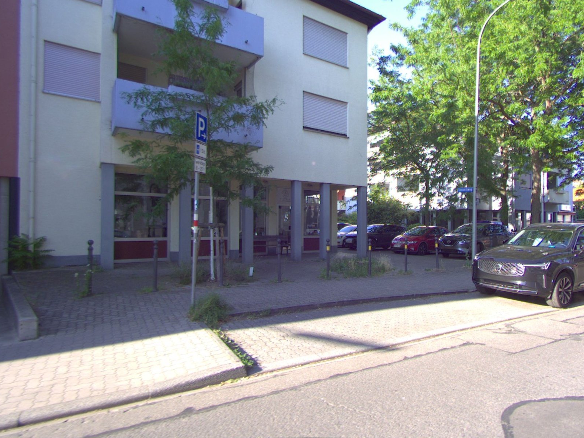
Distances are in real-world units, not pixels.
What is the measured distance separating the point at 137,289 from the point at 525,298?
8.98 m

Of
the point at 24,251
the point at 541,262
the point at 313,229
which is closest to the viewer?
the point at 541,262

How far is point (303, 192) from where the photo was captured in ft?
60.1

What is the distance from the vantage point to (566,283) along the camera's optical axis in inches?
297

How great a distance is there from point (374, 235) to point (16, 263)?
1569 centimetres

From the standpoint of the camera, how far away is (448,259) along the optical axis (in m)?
14.8

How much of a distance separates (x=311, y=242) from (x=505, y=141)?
874 centimetres

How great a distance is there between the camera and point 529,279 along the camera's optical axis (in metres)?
7.24

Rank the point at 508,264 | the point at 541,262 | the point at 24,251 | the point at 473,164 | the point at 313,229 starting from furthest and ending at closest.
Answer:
1. the point at 313,229
2. the point at 473,164
3. the point at 24,251
4. the point at 508,264
5. the point at 541,262

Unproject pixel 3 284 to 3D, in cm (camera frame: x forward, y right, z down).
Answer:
(882, -671, 148)

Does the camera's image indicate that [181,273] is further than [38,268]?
No

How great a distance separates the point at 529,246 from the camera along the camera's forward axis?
8.00 meters

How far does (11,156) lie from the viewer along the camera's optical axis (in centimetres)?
993

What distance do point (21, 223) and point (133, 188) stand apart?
19.4 feet

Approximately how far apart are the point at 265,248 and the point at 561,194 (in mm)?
33312

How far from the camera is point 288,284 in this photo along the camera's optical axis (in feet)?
29.5

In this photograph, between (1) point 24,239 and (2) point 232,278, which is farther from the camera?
(1) point 24,239

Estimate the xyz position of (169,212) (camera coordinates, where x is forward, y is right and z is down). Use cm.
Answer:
(1225, -405, -22)

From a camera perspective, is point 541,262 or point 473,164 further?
point 473,164

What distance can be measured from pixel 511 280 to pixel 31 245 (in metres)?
12.0

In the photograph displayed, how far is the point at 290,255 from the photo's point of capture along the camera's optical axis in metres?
13.2

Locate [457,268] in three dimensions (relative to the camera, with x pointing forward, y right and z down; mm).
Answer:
(11837, 5603, 1624)

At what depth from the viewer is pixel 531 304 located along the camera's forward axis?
300 inches
